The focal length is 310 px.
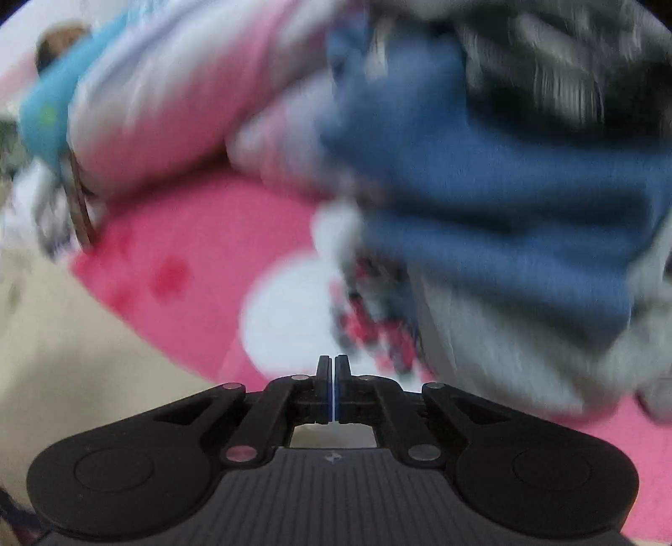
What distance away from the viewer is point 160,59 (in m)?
0.164

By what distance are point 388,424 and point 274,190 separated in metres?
0.252

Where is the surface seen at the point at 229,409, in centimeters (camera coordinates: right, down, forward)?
(-2.8, 3.3, 7.3)

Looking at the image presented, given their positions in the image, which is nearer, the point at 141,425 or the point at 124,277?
the point at 141,425

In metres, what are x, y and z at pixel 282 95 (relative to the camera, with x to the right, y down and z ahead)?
(-0.041, -0.140, 0.201)

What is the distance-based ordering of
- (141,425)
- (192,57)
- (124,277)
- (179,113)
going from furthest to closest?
(124,277) > (179,113) > (192,57) > (141,425)

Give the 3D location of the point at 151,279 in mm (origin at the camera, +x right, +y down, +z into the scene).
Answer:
(-161, -2, 237)

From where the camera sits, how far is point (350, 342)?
171mm

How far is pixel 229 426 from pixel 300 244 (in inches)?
6.68

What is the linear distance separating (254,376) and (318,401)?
0.289ft

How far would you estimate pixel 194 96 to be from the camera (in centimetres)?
19.1

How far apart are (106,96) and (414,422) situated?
31.0 centimetres

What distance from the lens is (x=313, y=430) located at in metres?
0.139

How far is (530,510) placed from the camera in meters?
0.034

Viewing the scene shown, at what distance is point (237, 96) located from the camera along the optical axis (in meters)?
0.199

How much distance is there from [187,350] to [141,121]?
192mm

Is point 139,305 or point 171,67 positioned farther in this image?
point 139,305

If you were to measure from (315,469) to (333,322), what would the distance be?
5.10 inches

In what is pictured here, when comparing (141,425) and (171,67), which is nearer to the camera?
(141,425)

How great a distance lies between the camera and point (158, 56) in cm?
16.4

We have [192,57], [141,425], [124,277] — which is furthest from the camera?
[124,277]

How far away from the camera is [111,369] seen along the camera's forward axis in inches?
7.11

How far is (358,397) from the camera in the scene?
0.093 meters
